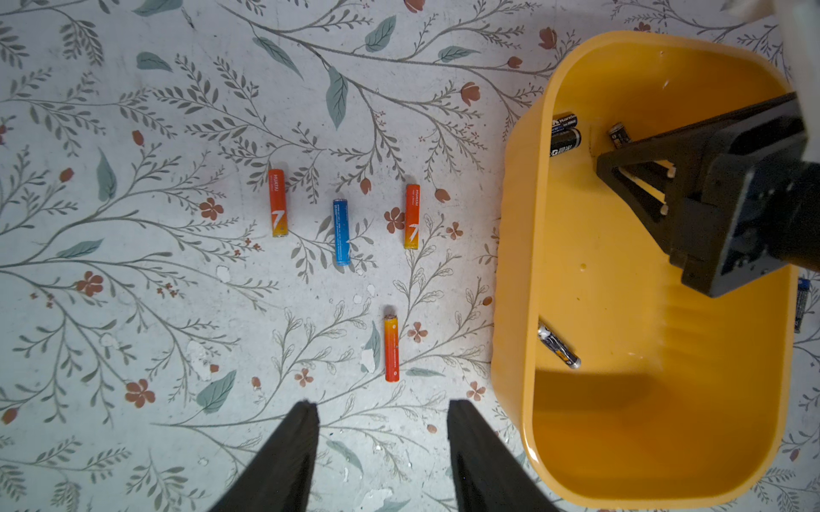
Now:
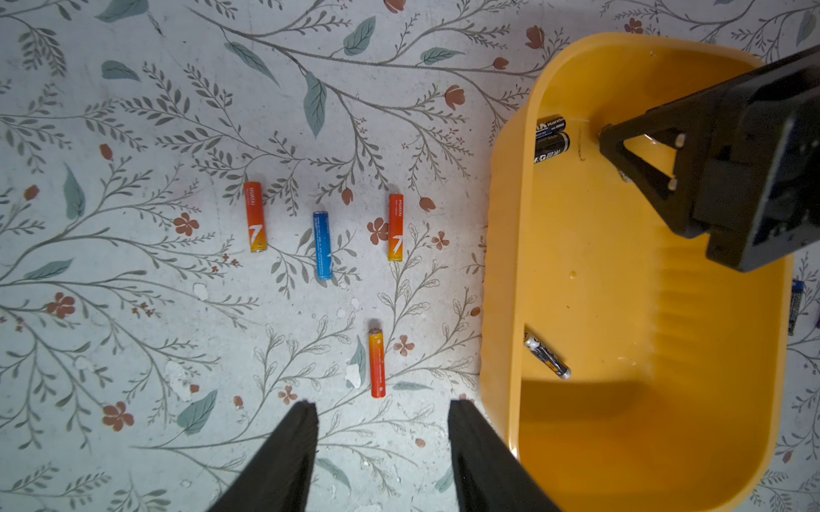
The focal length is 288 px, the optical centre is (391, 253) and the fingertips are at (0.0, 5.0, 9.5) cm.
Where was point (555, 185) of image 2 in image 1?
[567, 179]
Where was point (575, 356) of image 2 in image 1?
[584, 346]
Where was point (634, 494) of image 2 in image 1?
[643, 480]
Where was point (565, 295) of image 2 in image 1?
[575, 287]
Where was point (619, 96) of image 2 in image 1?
[631, 94]
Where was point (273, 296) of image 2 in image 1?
[293, 280]
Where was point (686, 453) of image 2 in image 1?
[693, 443]
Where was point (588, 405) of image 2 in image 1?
[597, 396]
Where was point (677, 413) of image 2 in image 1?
[685, 404]
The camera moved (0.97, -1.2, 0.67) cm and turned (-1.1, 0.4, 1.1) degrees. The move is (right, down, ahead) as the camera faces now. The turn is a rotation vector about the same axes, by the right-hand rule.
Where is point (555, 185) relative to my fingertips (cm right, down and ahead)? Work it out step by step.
Match in image 1: (567, 179)
Lens distortion: small, but non-square pixels can throw off triangulation
Depth ≈ 21.0 cm
Right of the camera ≈ 12.1 cm
Down from the camera ≈ -4.7 cm
Offset = (right, down, depth) − fingertips = (12.1, -4.7, 21.0) − (0.0, 5.0, 9.5) = (12.1, -9.7, 11.5) cm
Between the fingers? no
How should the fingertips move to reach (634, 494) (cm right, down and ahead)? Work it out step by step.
Match in image 1: (643, 480)
Lens distortion: small
With the camera's turn undone = (643, 480) rotated by (1.1, -0.4, -1.1) degrees = (640, 465)
Disparity in y = 465 − 494 = -29 px
Pixels from centre = 465 − 253 = 212 px
Depth = (focal length × move down − pixels from centre × move ahead) ÷ disparity = (288 × (-1.2) − 212 × 0.67) ÷ (-29) = (-345.6 − 142.04) ÷ (-29) = -487.64 ÷ (-29) = 16.8 cm
Right of the camera ≈ 14.3 cm
Down from the camera ≈ 13.2 cm
Offset = (right, down, depth) − fingertips = (14.3, 13.2, 16.8) − (0.0, 5.0, 9.5) = (14.3, 8.2, 7.3) cm
Between the fingers? no
